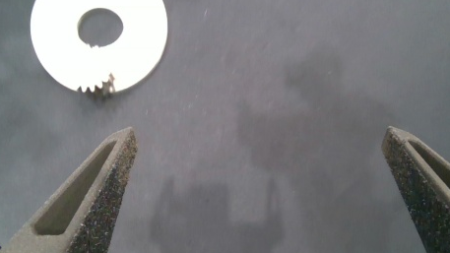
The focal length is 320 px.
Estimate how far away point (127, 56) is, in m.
0.33
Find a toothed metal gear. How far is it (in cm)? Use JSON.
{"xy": [95, 69], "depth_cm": 31.6}
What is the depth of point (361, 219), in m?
0.34
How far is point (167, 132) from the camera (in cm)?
33.2
